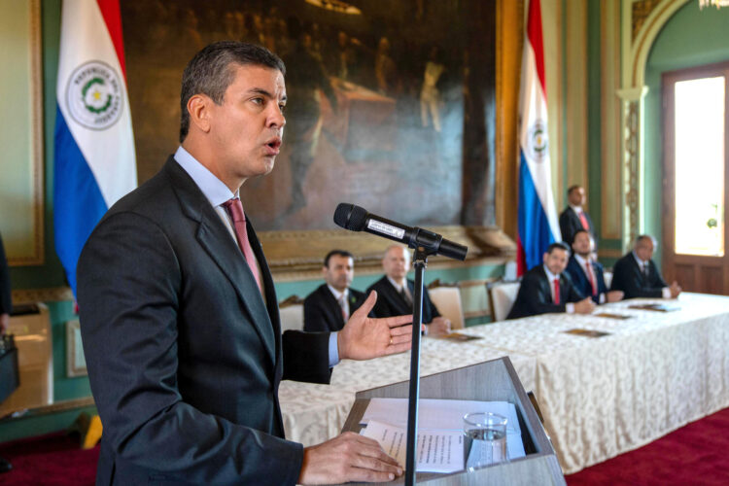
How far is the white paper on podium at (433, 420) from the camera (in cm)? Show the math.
Opposite edges: (369, 400), (521, 432)
Physical size parallel to the image plane ≈ 34.3 cm
Size in the image = √((521 − 369)² + (432 − 400)²) = 155 px
Focal length ≈ 610 px
Depth = focal length × physical size / size in the image = 610 × 34.3 / 155 = 135.0 cm
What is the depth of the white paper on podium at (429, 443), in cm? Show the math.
Opposite edges: (360, 434), (463, 447)
Physical size parallel to the image plane ≈ 19.9 cm
Size in the image = √((463 − 360)² + (447 − 434)²) = 104 px
Depth = focal length × physical size / size in the image = 610 × 19.9 / 104 = 116.7 cm
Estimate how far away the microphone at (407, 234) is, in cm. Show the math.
Opposite edges: (334, 211), (466, 256)
Physical size parallel to the image plane ≈ 25.0 cm
Size in the image = √((466 − 334)² + (256 − 211)²) = 139 px
Depth = focal length × physical size / size in the image = 610 × 25.0 / 139 = 109.7 cm
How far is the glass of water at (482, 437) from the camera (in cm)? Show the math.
Opposite edges: (484, 412), (484, 466)
Physical size parallel to the image plane ≈ 10.1 cm
Size in the image = 466 − 412 = 54 px
Depth = focal length × physical size / size in the image = 610 × 10.1 / 54 = 114.1 cm
